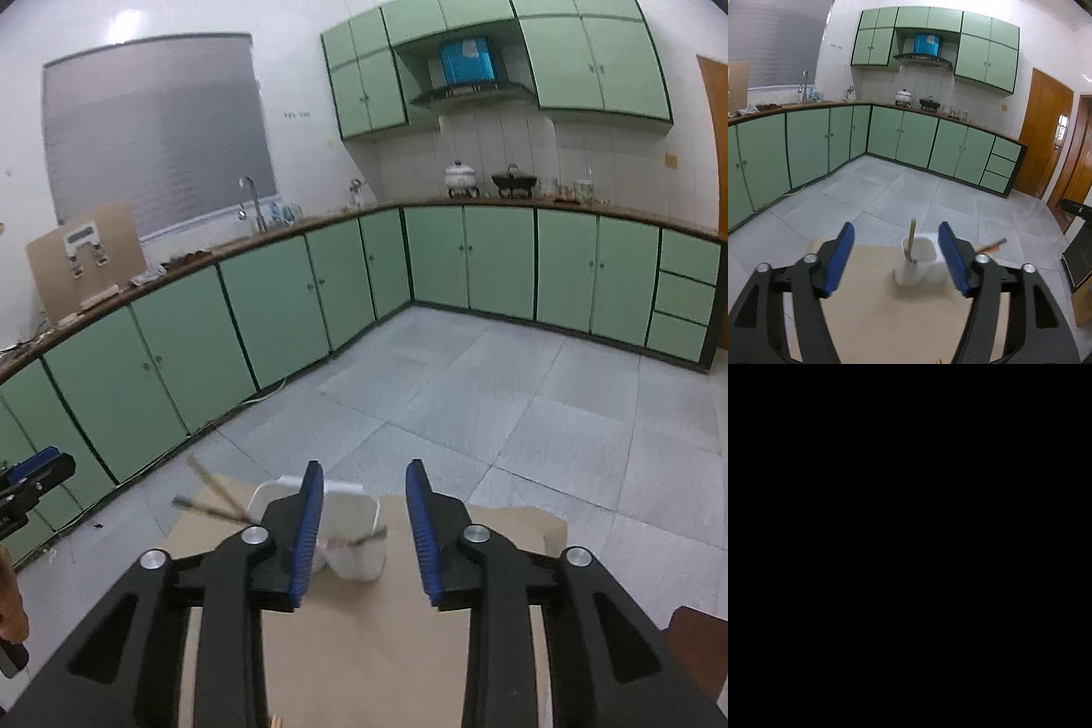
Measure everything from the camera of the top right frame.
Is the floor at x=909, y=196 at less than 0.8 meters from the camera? No
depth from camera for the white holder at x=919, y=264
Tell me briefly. Measured from the camera, the white holder at x=919, y=264 is 0.31 meters away.
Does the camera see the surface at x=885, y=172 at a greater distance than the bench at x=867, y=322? Yes
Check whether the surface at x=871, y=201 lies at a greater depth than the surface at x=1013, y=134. No
